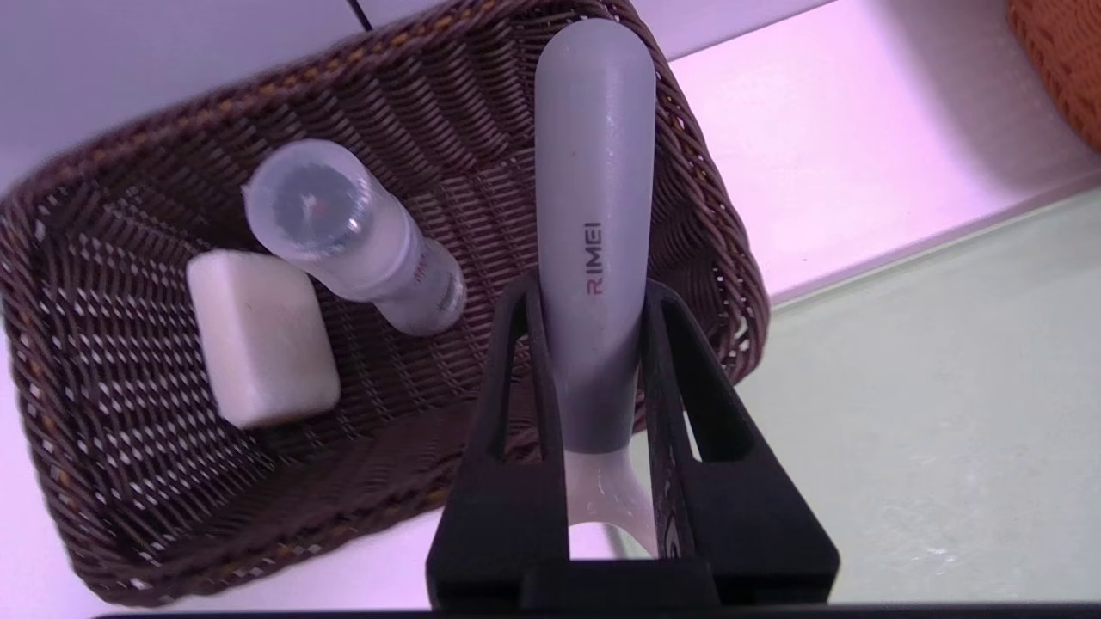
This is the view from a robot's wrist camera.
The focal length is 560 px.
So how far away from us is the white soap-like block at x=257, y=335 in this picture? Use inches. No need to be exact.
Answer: 11 in
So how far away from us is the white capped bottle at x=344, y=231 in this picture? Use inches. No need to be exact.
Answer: 7 in
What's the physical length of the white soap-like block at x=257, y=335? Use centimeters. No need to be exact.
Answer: 9 cm
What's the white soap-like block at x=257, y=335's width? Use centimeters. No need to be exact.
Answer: 6 cm
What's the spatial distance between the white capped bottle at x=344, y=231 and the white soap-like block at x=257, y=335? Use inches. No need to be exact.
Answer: 5 in
